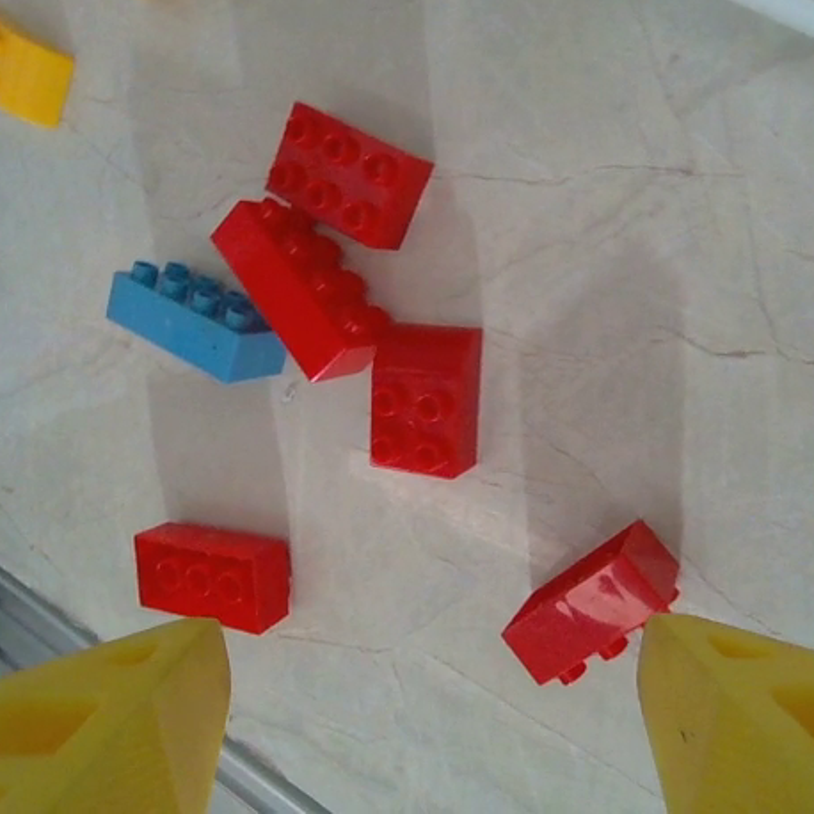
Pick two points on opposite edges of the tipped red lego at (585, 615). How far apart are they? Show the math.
Physical span ≈ 5.6 cm
Edge pixels: (520, 661), (672, 555)
Apparent span = sqrt((672 - 520)^2 + (661 - 555)^2) = 185 px
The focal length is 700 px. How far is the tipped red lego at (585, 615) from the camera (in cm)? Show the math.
Depth = focal length * physical span / apparent span = 700 * 5.6 / 185 = 21.2 cm
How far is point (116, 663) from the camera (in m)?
0.077
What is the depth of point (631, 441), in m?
0.216
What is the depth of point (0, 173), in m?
0.329
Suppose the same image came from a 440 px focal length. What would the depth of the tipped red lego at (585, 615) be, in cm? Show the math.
Depth = focal length * physical span / apparent span = 440 * 5.6 / 185 = 13.3 cm
